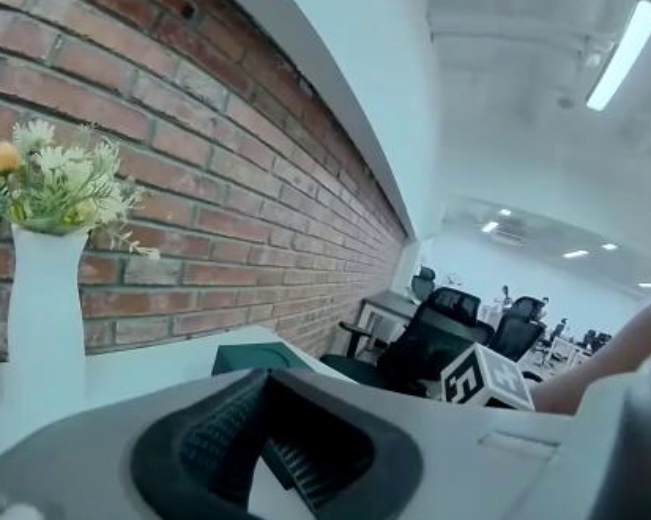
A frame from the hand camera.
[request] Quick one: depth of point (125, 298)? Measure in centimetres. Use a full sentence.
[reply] As far as I can tell, point (125, 298) is 30.9 cm from the camera.
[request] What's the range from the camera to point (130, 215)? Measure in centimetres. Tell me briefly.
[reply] The image puts point (130, 215) at a depth of 28.6 cm.
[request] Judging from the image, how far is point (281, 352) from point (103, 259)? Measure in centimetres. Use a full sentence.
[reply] The vector from point (281, 352) to point (103, 259) has a length of 36.2 cm.
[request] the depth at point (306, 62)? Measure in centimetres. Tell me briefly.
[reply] The scene depth at point (306, 62) is 44.5 cm.
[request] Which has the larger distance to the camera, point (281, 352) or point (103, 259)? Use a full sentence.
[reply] Between point (281, 352) and point (103, 259), the greater distance from the camera belongs to point (281, 352).
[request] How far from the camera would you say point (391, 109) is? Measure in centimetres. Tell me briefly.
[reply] The scene depth at point (391, 109) is 81.3 cm.
